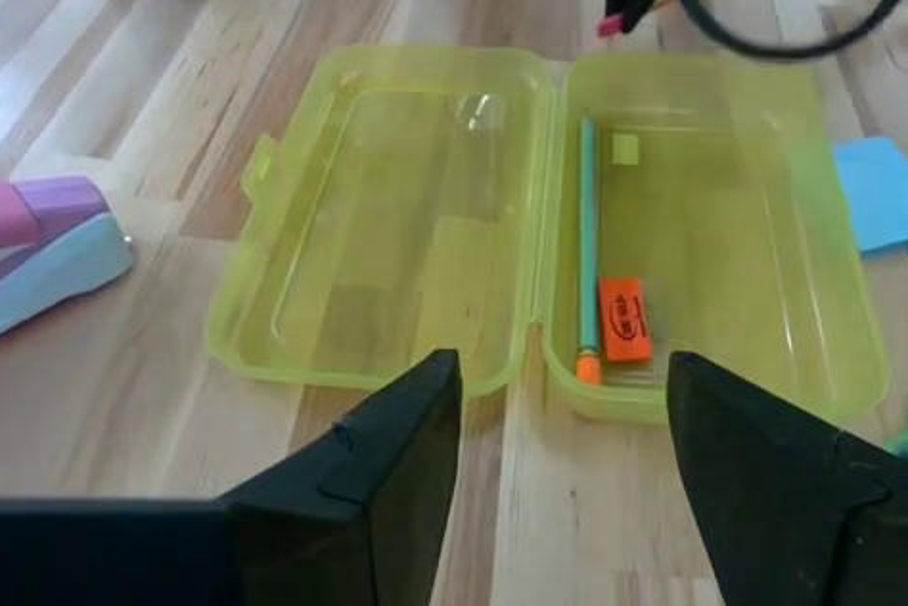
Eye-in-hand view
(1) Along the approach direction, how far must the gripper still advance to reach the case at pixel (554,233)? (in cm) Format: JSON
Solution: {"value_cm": 21.7}
